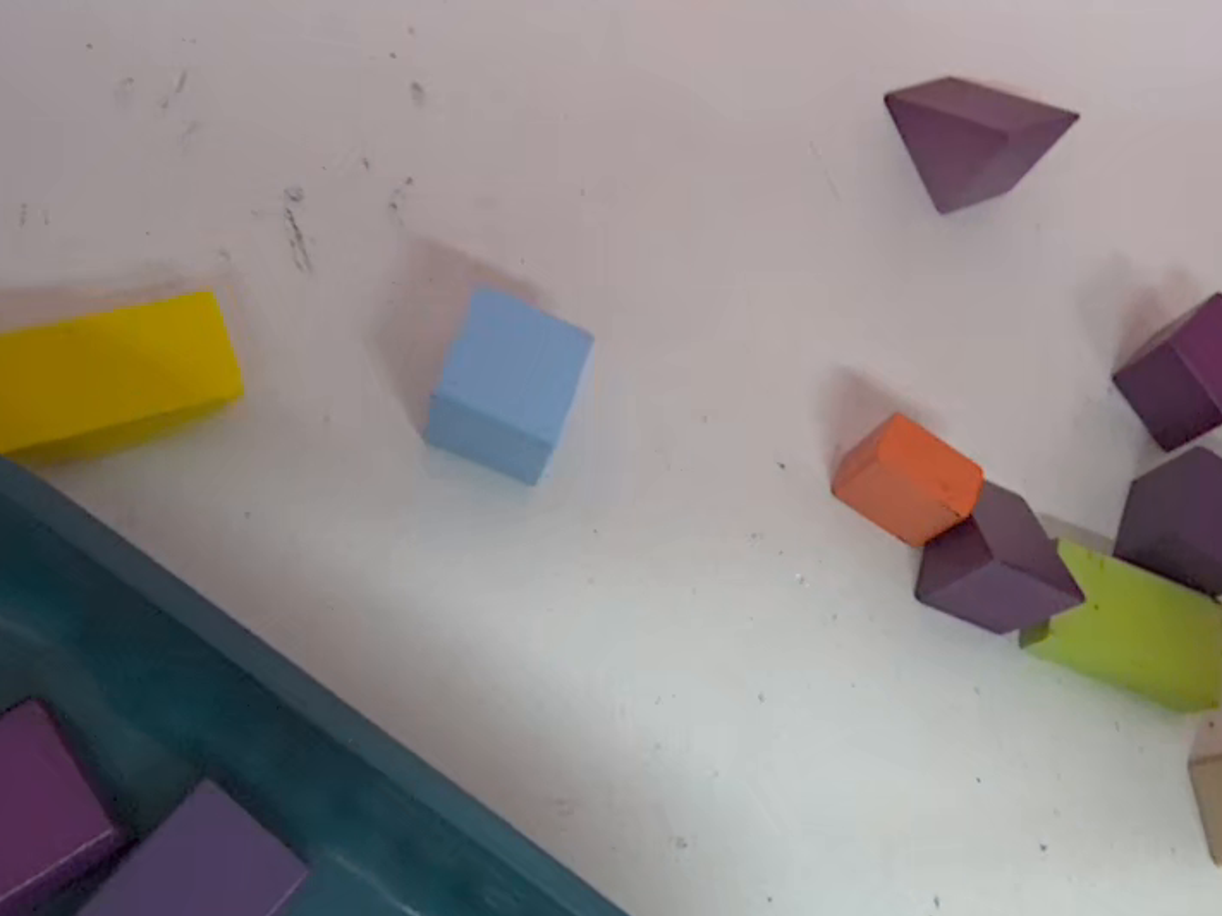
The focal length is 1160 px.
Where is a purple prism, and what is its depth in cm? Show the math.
Location: (978, 141)
Edge pixels: (912, 159), (1036, 101)
Apparent size = sqrt((1036 - 912)^2 + (159 - 101)^2) = 137 px
True size: about 3.9 cm
Distance = focal length * true size / apparent size = 1160 * 3.9 / 137 = 33.0 cm
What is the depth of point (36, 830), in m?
0.21
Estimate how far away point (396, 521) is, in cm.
27.8
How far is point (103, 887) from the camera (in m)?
0.22
